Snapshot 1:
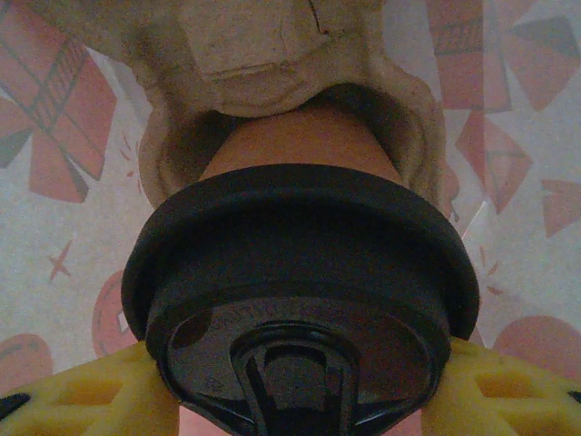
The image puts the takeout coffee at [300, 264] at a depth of 6.1 cm.
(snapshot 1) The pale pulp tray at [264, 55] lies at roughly 9.8 cm from the camera.
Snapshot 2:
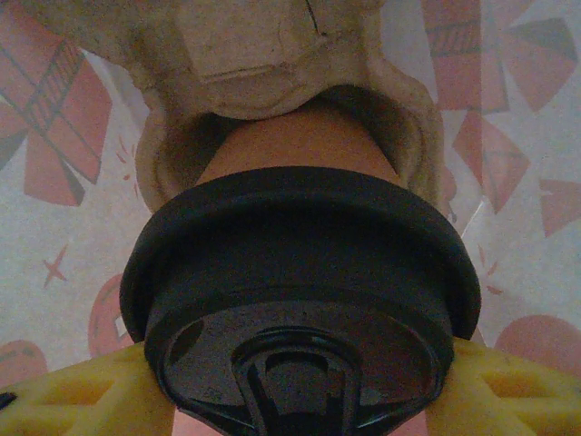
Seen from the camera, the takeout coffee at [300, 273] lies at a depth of 6.1 cm.
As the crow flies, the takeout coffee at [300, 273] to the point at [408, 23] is 11.1 cm.
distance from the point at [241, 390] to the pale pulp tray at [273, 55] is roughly 8.8 cm
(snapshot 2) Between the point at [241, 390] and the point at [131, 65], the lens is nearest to the point at [241, 390].
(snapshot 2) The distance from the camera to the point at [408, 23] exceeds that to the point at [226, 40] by 2.8 cm.
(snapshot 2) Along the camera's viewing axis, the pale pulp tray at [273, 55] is 10.0 cm out.
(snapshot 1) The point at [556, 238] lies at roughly 18.8 cm from the camera.
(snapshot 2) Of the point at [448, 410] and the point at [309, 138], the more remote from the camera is the point at [309, 138].
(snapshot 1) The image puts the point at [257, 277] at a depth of 6.1 cm.
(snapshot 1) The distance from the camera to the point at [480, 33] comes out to 12.3 cm.
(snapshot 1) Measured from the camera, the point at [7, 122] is 14.6 cm away.
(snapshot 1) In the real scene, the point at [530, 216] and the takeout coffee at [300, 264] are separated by 16.8 cm, point to point.
